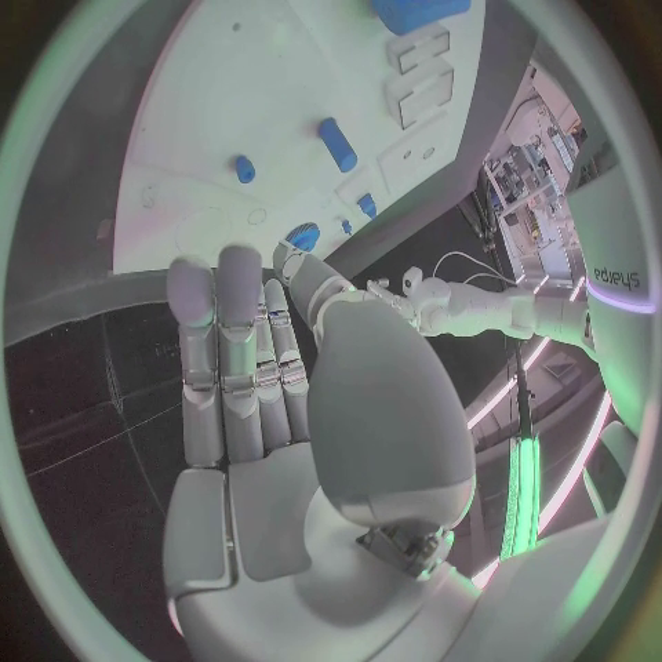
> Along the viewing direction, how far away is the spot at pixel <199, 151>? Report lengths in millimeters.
88 mm
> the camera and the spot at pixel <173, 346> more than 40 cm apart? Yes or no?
yes
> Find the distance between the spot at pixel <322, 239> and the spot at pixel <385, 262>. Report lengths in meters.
0.522 m
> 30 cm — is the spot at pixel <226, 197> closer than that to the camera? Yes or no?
yes
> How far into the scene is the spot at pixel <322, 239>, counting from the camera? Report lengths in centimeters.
33.5 cm
